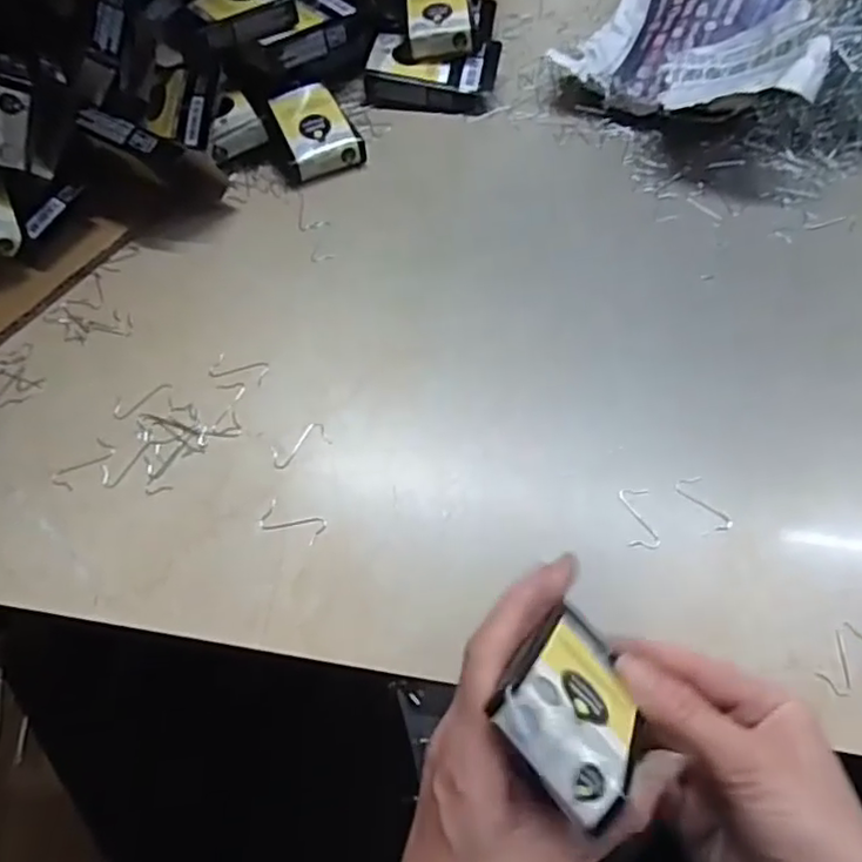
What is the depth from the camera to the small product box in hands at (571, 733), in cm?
26.8
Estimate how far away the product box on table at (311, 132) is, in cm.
51.5
